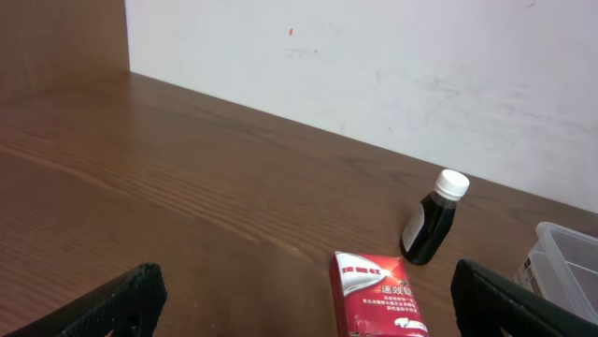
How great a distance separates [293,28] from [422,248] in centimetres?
42.7

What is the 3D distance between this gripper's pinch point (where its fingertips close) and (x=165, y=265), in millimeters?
236

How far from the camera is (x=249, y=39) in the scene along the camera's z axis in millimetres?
577

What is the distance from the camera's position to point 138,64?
668 millimetres

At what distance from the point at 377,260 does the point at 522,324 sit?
0.242 meters

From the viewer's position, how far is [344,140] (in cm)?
60.1

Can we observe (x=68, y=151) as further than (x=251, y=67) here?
No

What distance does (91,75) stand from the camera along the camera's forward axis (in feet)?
1.941

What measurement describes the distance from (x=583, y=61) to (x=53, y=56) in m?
0.854

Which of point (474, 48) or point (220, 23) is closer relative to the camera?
point (474, 48)

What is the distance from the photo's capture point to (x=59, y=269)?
0.851ft

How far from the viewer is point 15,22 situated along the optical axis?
451 mm

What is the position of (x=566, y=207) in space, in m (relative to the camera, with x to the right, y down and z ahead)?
(0.486, 0.070, 0.550)

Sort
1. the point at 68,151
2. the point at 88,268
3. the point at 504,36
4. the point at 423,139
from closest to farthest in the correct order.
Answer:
the point at 88,268 < the point at 68,151 < the point at 504,36 < the point at 423,139

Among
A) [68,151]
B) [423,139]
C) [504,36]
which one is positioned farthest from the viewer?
[423,139]

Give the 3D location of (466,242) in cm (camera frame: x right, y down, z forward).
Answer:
(22.2, 9.9, 40.5)

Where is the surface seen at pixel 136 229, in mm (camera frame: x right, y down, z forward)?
(-171, 63, 313)

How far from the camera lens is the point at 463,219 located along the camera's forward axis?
17.76 inches

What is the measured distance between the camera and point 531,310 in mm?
63

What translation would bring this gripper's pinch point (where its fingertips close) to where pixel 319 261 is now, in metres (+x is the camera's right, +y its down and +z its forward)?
(0.020, 0.065, 0.231)

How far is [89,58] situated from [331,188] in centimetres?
52.6

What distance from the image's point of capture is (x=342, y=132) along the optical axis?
0.611 m

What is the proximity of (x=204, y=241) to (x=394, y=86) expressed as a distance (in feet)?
1.368

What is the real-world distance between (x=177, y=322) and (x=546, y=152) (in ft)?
2.026

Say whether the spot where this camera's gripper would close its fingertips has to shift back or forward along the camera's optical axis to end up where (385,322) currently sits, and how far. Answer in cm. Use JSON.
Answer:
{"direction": "forward", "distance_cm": 14.1}

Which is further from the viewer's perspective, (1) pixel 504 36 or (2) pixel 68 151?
(1) pixel 504 36

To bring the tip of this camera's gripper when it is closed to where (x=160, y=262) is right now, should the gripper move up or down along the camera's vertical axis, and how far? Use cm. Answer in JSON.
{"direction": "down", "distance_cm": 5.5}
